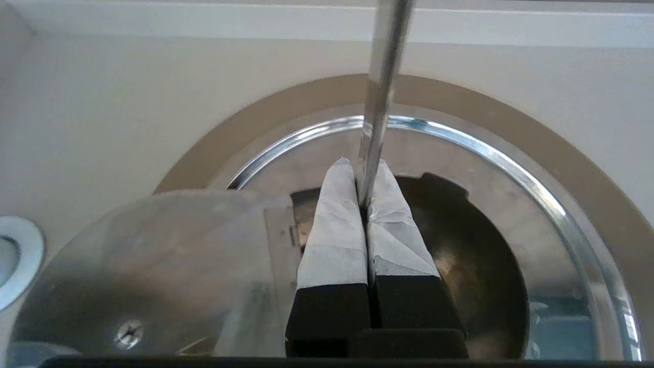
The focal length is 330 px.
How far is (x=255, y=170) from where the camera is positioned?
211 millimetres

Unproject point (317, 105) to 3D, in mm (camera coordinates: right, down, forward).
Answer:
(-7, -60, 239)

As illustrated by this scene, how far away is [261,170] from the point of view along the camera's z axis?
213mm

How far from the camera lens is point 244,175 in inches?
8.23

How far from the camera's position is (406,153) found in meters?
0.22

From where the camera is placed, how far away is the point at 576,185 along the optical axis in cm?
20.7

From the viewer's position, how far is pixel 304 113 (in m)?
0.23

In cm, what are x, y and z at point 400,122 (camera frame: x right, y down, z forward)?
(5.1, -4.6, 23.2)

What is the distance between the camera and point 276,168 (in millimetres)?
216

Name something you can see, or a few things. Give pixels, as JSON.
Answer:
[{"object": "stainless lid", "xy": [153, 265]}]

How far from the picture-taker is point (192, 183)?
209 millimetres
